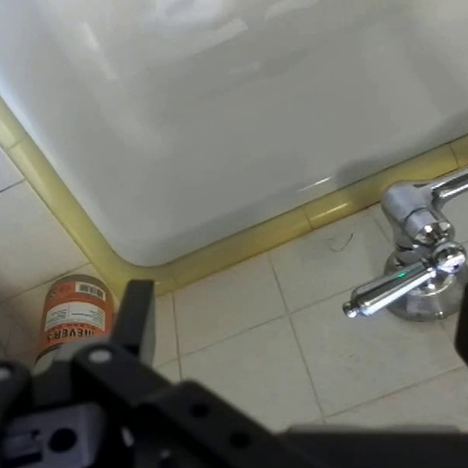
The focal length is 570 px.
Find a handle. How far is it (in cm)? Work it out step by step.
Pixel: (390, 286)
Edges: (344, 310), (464, 249)
Apparent size = √((464 - 344)² + (310 - 249)²) = 135 px
Actual size ≈ 8.3 cm
Depth = focal length × actual size / apparent size = 570 × 8.3 / 135 = 35.0 cm
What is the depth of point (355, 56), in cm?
50.6
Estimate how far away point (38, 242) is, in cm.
54.6
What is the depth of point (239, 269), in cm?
57.8
